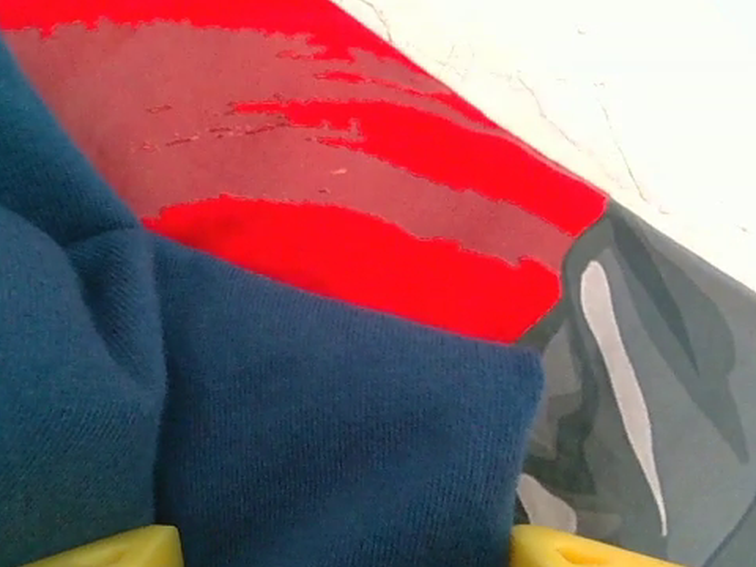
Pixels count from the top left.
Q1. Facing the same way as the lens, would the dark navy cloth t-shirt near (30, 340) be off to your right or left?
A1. Left.

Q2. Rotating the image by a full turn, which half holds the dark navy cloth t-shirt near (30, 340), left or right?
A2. Left.

